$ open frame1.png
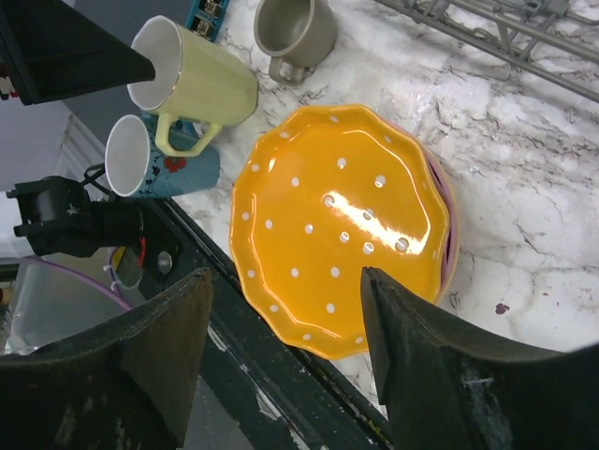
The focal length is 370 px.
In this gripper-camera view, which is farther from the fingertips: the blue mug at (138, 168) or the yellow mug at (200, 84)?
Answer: the blue mug
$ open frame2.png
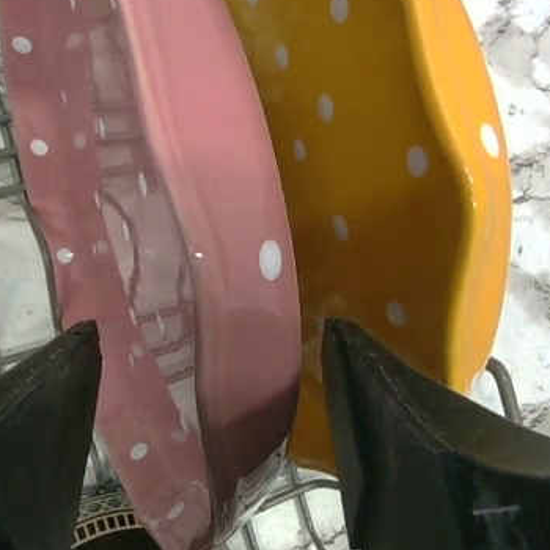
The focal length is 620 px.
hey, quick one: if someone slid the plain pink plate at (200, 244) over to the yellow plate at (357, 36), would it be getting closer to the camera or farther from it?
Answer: farther
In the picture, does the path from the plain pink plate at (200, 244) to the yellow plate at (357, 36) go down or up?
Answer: up
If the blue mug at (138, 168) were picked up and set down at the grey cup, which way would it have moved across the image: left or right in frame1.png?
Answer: right
